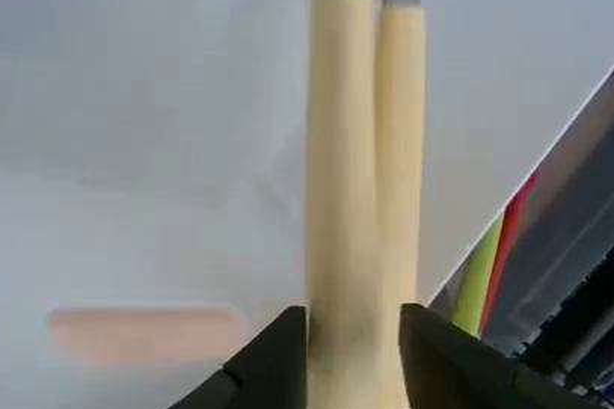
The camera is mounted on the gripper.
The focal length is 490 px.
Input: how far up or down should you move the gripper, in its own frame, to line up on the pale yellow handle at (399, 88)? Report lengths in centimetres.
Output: 4.9cm up
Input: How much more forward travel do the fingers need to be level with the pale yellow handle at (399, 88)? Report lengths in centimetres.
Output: 1.4cm
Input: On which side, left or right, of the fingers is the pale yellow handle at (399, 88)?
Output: Right
